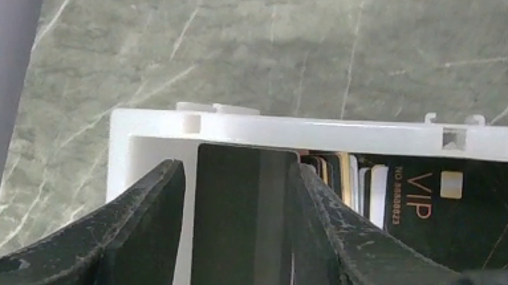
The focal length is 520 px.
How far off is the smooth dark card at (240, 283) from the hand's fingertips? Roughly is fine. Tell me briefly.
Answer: Around 11 centimetres, I'd say.
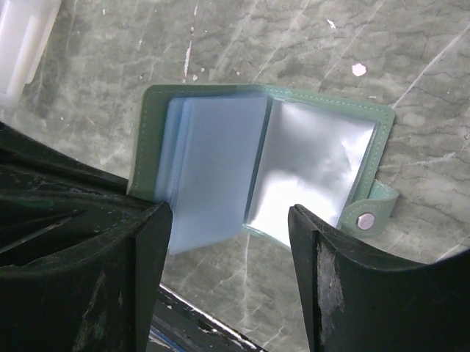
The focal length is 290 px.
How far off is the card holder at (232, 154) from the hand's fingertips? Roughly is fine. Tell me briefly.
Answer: Around 3 centimetres, I'd say.
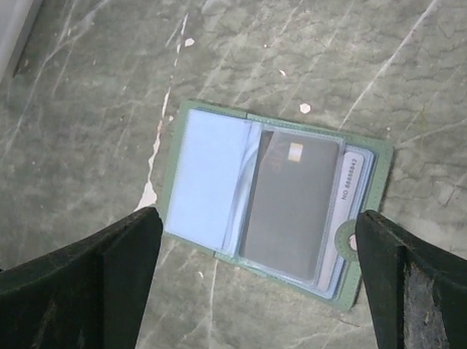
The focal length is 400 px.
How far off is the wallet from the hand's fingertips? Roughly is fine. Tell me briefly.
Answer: Around 12 centimetres, I'd say.
